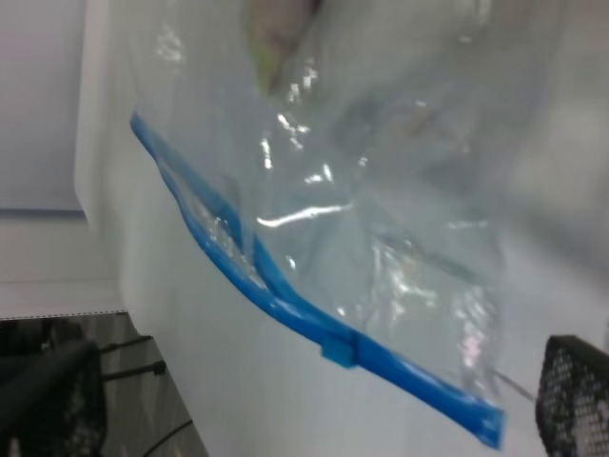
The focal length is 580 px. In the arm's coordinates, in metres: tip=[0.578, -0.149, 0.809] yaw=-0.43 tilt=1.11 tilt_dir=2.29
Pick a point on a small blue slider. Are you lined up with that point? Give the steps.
Small blue slider: at (340, 351)
Where the gripper would land if lowered vertically: (564, 336)
Gap right in the image ~ -0.032 m
Gap up in the image ~ -0.006 m
Image right, in the arm's axes = (cos(yaw), sin(yaw)) = (cos(-0.43), sin(-0.43)) = (0.909, -0.417)
Image up, in the arm's axes = (-sin(yaw), cos(yaw)) = (0.417, 0.909)
Move = gap right * image right + gap up * image up = -0.032 * (0.909, -0.417) + (-0.006) * (0.417, 0.909) = (-0.032, 0.008) m
Target = tip + move = (0.578, -0.149) + (-0.032, 0.008) = (0.546, -0.141) m
Length of the move = sqrt((-0.032)**2 + 0.008**2) = 0.033 m
Lined up (within 0.02 m)? 0.033 >= 0.02, so no
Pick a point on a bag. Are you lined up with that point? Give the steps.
Bag: at (381, 190)
Where the gripper would land if lowered vertically: (564, 336)
Gap right in the image ~ -0.078 m
Gap up in the image ~ 0.042 m
Image right, in the arm's axes = (cos(yaw), sin(yaw)) = (cos(-0.43), sin(-0.43)) = (0.909, -0.417)
Image up, in the arm's axes = (-sin(yaw), cos(yaw)) = (0.417, 0.909)
Move = gap right * image right + gap up * image up = -0.078 * (0.909, -0.417) + 0.042 * (0.417, 0.909) = (-0.053, 0.071) m
Target = tip + move = (0.578, -0.149) + (-0.053, 0.071) = (0.525, -0.078) m
Length of the move = sqrt((-0.053)**2 + 0.071**2) = 0.089 m
Lined up (within 0.02 m)? 0.089 >= 0.02, so no
